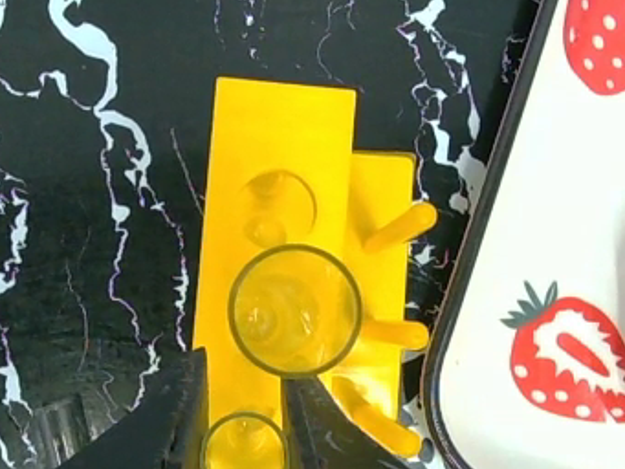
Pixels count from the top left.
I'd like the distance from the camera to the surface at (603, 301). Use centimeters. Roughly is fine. 29
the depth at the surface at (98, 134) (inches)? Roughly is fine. 11
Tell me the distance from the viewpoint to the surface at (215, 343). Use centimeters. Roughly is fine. 19
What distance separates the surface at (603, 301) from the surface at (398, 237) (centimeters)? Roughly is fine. 12
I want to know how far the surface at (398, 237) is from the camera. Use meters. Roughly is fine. 0.22
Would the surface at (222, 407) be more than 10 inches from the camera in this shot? No.
